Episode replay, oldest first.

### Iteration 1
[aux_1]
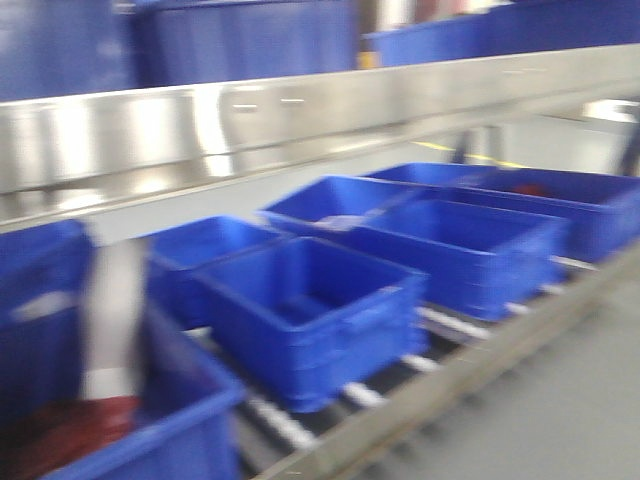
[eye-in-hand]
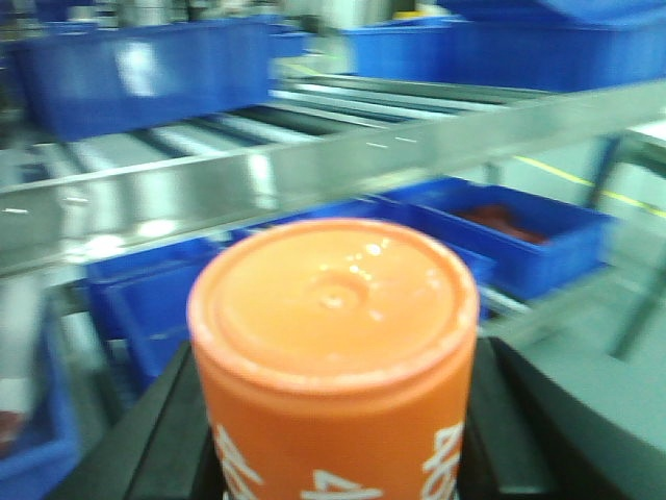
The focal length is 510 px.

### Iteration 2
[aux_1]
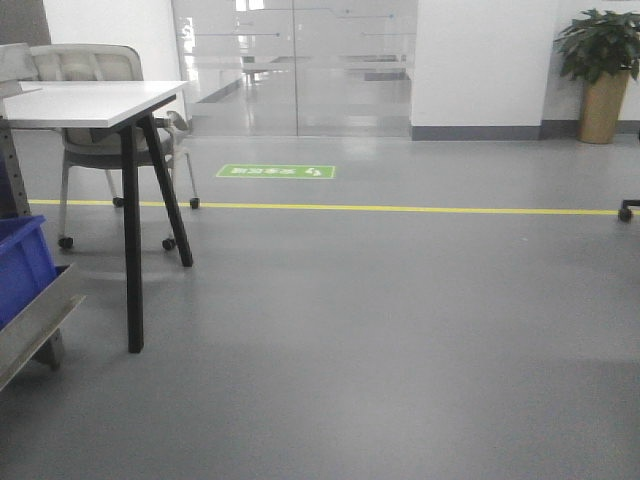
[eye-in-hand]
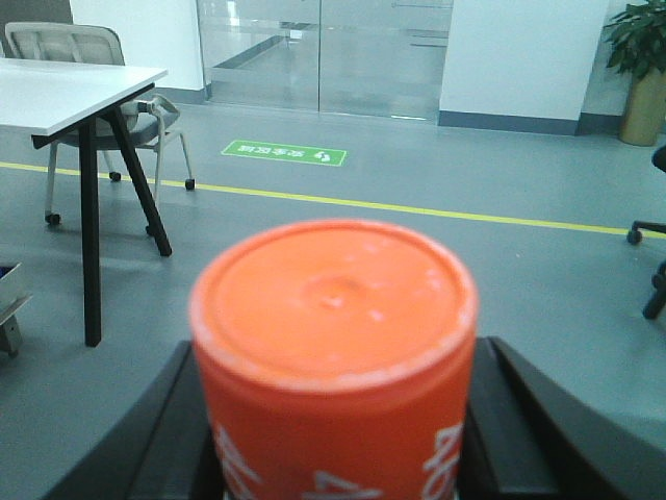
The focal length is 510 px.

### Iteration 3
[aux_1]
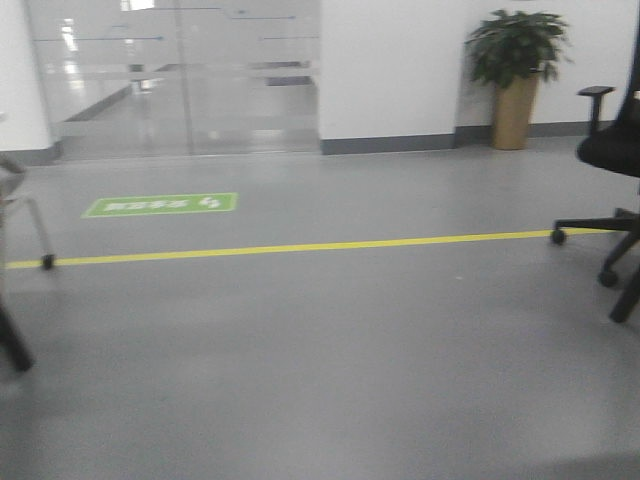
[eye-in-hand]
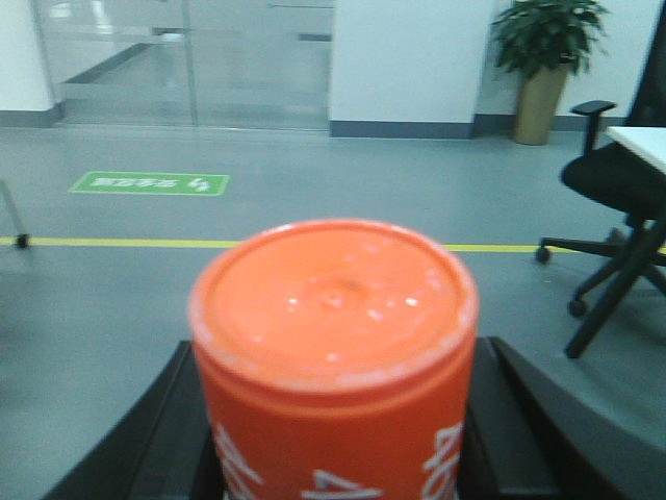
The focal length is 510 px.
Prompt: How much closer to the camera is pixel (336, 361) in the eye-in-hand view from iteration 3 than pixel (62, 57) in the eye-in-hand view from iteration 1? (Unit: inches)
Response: 30.2 inches

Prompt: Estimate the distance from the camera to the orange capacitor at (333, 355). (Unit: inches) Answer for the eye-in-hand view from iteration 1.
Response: 2.8 inches

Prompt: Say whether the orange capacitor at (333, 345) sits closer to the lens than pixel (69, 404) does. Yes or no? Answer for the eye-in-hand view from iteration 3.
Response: yes

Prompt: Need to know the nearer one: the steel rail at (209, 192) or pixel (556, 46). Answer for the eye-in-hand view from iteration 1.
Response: the steel rail at (209, 192)

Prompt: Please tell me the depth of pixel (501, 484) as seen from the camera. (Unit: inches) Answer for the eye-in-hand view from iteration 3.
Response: 2.8 inches

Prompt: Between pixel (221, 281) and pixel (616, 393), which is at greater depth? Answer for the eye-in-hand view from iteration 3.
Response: pixel (616, 393)

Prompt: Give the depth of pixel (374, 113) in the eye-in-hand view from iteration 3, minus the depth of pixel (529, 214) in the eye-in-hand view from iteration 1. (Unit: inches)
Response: 51.9 inches

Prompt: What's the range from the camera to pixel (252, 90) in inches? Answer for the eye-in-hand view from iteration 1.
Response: 41.5 inches

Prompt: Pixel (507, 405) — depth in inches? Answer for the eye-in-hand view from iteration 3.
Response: 3.5 inches

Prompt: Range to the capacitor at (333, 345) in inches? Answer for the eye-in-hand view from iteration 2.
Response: 2.8 inches

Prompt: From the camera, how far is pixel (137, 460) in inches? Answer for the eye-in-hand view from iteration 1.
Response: 3.0 inches

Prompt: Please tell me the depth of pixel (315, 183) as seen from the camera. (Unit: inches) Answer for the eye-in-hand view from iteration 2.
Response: 111.8 inches

